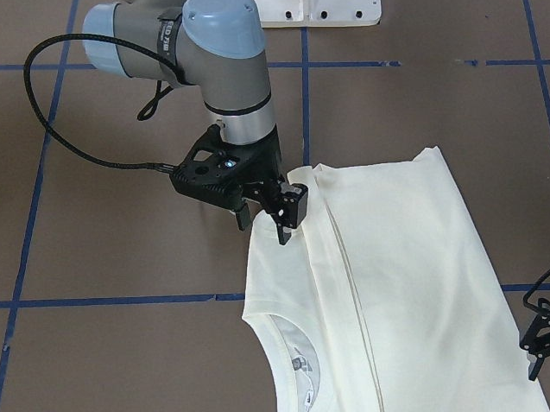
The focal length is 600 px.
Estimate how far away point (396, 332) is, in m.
0.807
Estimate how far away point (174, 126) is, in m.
0.935
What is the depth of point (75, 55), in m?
0.981
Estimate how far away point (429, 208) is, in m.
0.874
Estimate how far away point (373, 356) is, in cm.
79.6
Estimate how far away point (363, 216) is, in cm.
87.4
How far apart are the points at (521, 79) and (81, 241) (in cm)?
74.4
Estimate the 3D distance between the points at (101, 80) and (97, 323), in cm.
40.4
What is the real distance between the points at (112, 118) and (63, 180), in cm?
12.3
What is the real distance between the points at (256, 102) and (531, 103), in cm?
53.5
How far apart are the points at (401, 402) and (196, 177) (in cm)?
38.8
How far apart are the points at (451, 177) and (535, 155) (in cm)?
15.0
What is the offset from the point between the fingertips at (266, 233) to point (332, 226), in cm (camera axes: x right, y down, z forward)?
9.1, -0.9, 3.4
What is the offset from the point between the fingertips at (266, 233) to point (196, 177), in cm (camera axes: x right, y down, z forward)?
-5.1, -6.6, -17.5
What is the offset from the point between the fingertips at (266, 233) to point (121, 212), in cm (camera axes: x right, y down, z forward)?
-22.0, -3.0, 5.2
